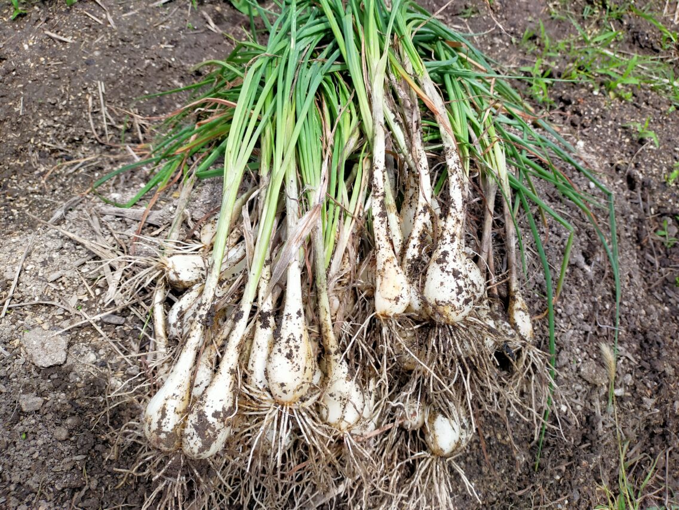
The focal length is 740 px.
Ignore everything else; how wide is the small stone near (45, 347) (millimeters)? I'd put it at 30 millimeters.
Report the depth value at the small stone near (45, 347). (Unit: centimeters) Somewhere near 47.8 centimeters.
